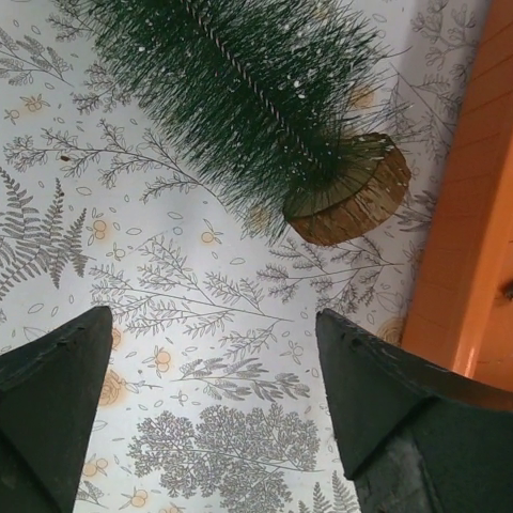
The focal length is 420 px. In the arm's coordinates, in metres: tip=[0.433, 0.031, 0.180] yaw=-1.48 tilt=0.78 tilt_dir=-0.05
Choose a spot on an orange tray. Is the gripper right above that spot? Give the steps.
Orange tray: at (464, 326)
Spot straight below the gripper: (183, 265)
Offset right in the image ≈ 0.149 m
Offset up in the image ≈ -0.023 m
Image right, in the arm's axes = (cos(yaw), sin(yaw)) = (cos(-1.48), sin(-1.48)) = (0.091, -0.996)
Image up, in the arm's axes = (-sin(yaw), cos(yaw)) = (0.996, 0.091)
Move = offset right × image right + offset up × image up = 0.149 × (0.091, -0.996) + (-0.023) × (0.996, 0.091) = (-0.009, -0.150) m
Target = tip + move = (0.433, 0.031) + (-0.009, -0.150) = (0.424, -0.119) m
Distance to move = √((-0.009)² + (-0.150)²) = 0.150 m
Lined up (within 0.02 m)? 0.150 ≥ 0.02, so no
